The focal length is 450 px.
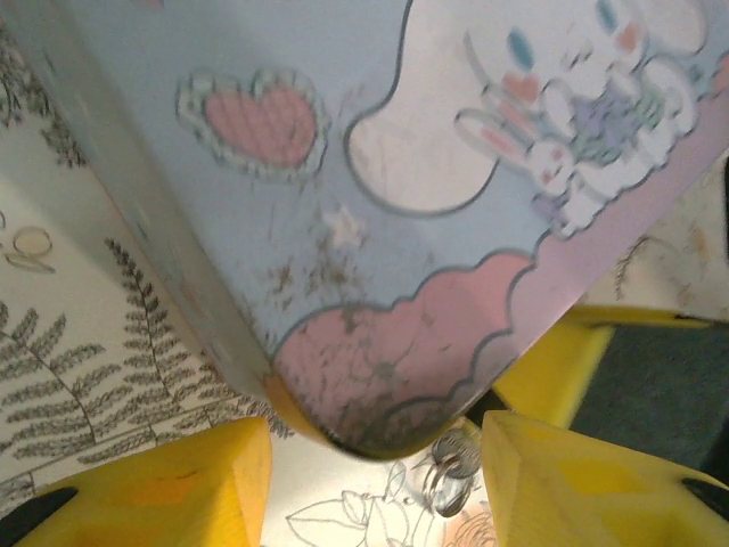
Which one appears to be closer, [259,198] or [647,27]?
[259,198]

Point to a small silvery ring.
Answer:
[453,470]

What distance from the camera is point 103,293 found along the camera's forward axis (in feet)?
0.364

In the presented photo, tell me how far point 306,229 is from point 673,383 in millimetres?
96

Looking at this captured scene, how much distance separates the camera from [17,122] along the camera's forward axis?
0.355 ft

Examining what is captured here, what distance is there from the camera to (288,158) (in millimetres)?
69

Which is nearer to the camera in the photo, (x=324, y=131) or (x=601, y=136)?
(x=324, y=131)

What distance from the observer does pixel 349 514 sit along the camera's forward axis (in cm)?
13.2

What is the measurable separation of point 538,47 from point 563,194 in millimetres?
30

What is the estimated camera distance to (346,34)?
0.072 metres

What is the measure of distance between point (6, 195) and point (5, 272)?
0.019 meters

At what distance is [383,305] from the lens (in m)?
0.072

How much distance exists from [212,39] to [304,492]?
0.378ft

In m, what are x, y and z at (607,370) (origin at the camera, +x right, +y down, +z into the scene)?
(0.059, 0.024, 0.108)

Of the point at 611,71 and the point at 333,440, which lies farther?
the point at 611,71

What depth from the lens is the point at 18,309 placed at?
0.336 ft

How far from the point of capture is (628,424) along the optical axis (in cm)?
10.7

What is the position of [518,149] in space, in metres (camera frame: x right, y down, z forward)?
(0.029, -0.024, 0.084)
